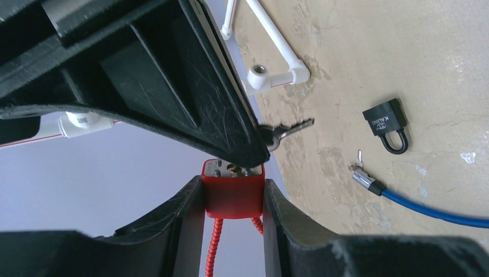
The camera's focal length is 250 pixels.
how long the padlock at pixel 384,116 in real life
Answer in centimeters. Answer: 8.8 centimeters
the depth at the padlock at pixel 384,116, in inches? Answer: 15.5 inches
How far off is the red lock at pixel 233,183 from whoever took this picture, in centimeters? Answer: 12.5 centimeters
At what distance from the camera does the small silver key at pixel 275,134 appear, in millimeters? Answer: 118 millimeters
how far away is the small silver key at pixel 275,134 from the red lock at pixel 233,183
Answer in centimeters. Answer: 3.3 centimeters
